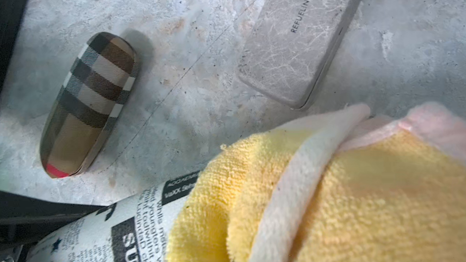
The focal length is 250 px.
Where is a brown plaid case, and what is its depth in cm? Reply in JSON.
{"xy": [98, 83], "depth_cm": 26.1}
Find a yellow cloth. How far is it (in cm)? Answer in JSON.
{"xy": [417, 247], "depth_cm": 6.7}
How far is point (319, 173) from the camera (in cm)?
7.9
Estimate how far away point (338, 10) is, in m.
0.195
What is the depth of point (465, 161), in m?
0.077
